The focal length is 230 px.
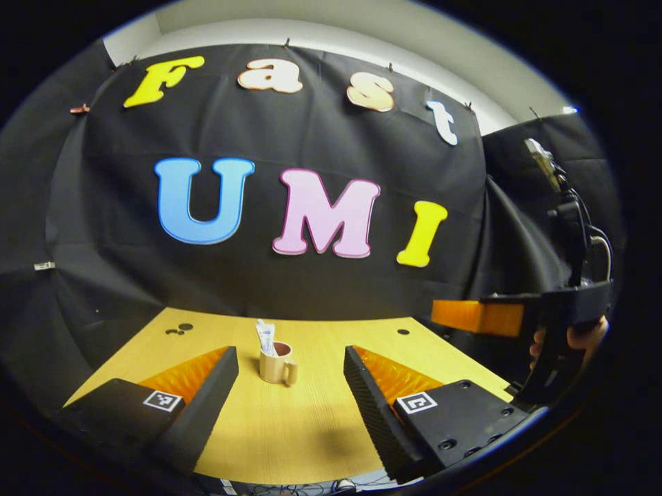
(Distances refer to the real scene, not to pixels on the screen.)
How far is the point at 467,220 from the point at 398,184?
0.449 meters

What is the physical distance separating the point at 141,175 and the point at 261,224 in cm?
47.7

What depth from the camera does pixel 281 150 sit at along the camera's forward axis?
650 millimetres

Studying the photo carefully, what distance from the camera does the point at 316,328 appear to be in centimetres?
76.0

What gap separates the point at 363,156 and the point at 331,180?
0.552 feet

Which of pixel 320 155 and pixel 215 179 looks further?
pixel 320 155

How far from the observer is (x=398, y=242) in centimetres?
85.2

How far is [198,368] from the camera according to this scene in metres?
0.095

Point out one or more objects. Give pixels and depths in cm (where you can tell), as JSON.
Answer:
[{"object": "wooden desktop", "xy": [295, 427]}, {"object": "tan cup", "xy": [276, 365], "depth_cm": 42.4}, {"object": "toothpaste tube", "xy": [265, 337], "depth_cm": 44.3}]

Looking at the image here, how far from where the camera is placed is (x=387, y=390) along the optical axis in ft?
0.295

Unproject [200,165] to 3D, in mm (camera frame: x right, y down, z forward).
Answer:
(-400, -305, 565)

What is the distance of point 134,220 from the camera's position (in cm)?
51.6

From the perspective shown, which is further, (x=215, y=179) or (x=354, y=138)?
(x=354, y=138)

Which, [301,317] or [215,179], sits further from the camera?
[301,317]

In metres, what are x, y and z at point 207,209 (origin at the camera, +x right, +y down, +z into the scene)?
(-0.379, -0.143, 0.602)

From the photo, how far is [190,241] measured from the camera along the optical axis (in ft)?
1.988

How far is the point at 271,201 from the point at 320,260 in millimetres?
286

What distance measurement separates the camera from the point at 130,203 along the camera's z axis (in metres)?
0.495
